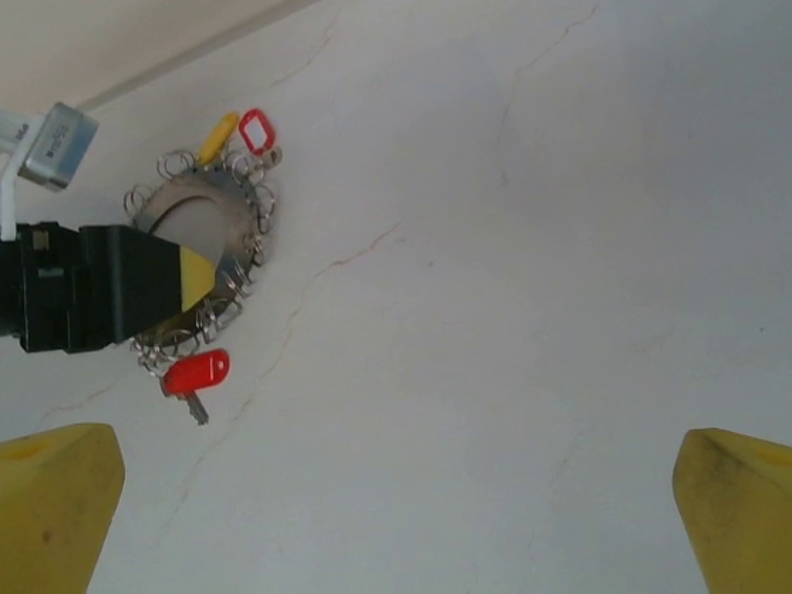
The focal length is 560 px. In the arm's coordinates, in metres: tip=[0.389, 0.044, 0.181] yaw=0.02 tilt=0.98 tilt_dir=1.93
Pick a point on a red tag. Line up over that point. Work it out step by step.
Red tag: pixel (198, 373)
Where the gripper would land: (576, 487)
Gap right in the picture ~ -0.218 m
Gap up in the picture ~ 0.067 m
Picture right, in the arm's axes = (cos(yaw), sin(yaw)) = (cos(0.02), sin(0.02)) = (1.000, 0.020)
Picture up, in the arm's axes = (-sin(yaw), cos(yaw)) = (-0.020, 1.000)
Move = gap right * picture right + gap up * picture up = -0.218 * (1.000, 0.020) + 0.067 * (-0.020, 1.000) = (-0.219, 0.063) m
Goal = tip + move = (0.389, 0.044) + (-0.219, 0.063) = (0.170, 0.107) m
Length of the move = sqrt((-0.219)**2 + 0.063**2) = 0.228 m
Lined up already (within 0.02 m)? 0.228 >= 0.02, so no
